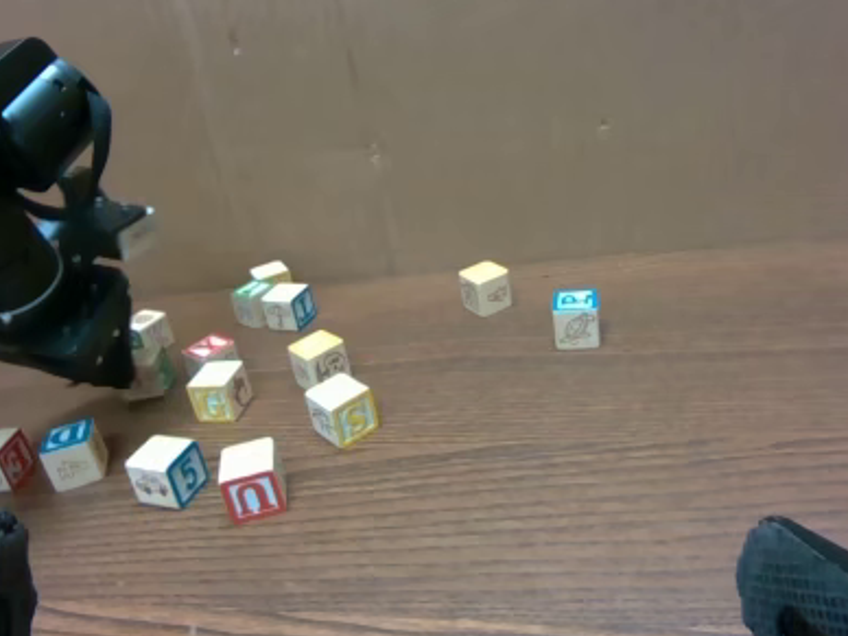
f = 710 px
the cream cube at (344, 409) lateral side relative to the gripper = left
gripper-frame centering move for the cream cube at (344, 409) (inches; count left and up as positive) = [1.4, -6.7]
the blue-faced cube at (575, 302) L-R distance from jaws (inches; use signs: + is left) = -4.5
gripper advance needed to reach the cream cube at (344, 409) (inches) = 11.2
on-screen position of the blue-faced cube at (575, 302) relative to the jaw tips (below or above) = above
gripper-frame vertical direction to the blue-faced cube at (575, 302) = down
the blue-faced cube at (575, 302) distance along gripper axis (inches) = 14.3
